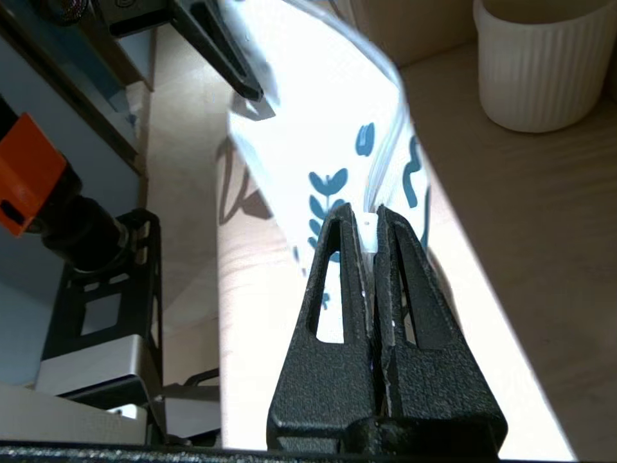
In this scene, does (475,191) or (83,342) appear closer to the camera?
(475,191)

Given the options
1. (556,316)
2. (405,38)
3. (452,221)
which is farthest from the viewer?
(405,38)

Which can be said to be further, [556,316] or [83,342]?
[83,342]

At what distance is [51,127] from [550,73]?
1.566 meters

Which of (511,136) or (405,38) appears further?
(405,38)

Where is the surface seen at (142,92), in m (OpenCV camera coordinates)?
(-0.904, -0.758, 2.320)

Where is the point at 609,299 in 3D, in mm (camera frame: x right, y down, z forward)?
(178, 40, 236)

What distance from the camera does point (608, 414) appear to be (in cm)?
20.2

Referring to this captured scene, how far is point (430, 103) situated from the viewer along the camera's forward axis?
38.7 centimetres

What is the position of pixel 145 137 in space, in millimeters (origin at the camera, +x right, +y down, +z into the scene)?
(-811, -468, 2125)

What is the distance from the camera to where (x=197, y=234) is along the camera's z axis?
1612 mm

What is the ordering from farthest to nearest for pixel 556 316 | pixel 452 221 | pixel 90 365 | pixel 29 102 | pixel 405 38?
1. pixel 29 102
2. pixel 90 365
3. pixel 405 38
4. pixel 452 221
5. pixel 556 316

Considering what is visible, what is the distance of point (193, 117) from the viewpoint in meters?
2.132

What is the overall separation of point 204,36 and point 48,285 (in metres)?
1.076

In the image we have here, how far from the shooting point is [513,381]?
0.745ft

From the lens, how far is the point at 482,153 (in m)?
0.333

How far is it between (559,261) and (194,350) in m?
1.226

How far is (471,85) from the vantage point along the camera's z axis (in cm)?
38.3

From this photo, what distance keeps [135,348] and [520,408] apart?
0.451m

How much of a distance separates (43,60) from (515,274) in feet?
5.774

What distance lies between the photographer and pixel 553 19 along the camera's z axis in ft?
1.047

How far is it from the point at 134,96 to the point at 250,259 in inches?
89.66

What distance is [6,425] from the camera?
32.3cm
